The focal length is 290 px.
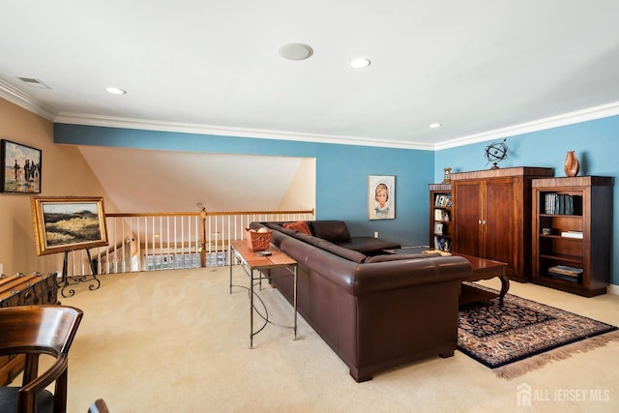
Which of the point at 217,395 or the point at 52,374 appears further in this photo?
the point at 217,395

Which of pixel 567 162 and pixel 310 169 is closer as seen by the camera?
pixel 567 162

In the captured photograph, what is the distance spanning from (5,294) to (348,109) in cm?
372

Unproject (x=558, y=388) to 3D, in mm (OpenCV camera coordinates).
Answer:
(1621, 1183, 1897)

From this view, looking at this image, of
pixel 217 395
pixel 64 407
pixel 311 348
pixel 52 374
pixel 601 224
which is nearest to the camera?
pixel 52 374

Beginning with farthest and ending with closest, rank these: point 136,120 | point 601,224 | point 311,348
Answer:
point 136,120, point 601,224, point 311,348

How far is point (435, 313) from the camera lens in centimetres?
214

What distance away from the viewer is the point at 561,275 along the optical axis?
150 inches

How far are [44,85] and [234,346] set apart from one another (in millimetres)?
3354

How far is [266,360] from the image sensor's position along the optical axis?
7.25ft

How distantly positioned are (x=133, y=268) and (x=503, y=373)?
25.9 feet

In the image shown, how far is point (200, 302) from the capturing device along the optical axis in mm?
3367

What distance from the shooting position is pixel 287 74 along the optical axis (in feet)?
9.16

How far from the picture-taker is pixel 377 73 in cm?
276

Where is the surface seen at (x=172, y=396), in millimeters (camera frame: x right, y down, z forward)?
(-853, 1182, 1817)

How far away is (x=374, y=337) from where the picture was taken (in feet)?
6.37

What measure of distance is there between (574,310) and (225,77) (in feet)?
14.5

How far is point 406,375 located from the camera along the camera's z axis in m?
2.01

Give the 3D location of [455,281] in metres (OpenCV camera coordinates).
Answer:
(1.08, 0.56, 2.17)

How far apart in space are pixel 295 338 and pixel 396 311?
0.98 meters

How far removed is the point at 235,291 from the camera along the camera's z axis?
3.74m

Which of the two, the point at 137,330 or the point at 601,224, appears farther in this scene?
the point at 601,224

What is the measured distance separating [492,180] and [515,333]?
8.58ft
